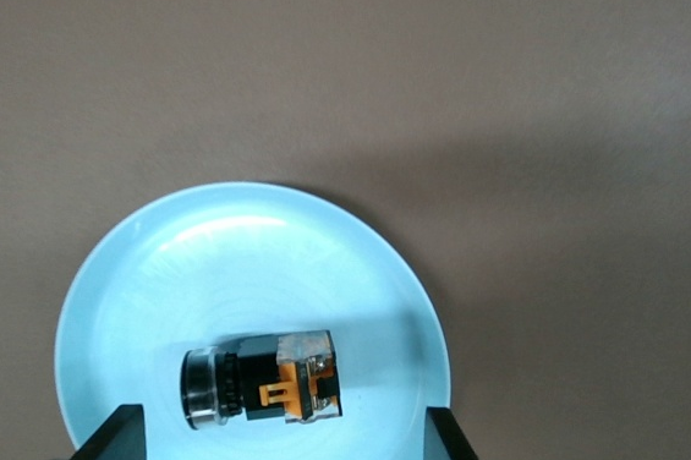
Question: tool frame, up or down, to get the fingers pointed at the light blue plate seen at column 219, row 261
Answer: up

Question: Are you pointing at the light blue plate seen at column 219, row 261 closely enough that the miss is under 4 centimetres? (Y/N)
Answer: N

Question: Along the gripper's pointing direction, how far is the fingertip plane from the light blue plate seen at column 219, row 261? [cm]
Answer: 5.9 centimetres

